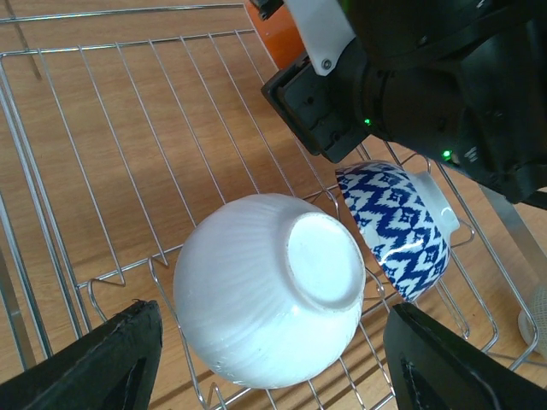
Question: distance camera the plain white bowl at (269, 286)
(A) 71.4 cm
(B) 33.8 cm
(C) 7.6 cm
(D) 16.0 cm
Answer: D

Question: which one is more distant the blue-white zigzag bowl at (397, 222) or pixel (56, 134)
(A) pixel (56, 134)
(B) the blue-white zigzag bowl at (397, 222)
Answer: A

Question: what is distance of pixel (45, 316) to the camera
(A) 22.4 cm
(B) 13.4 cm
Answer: A

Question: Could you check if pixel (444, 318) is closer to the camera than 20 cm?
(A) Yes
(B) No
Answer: B

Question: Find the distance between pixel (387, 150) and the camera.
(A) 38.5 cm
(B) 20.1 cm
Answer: A

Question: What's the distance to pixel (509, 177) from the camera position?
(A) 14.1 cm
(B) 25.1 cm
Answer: A

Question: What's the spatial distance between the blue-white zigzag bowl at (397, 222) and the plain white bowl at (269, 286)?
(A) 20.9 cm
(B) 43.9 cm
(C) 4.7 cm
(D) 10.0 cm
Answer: D

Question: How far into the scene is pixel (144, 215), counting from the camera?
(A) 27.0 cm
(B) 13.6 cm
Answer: A

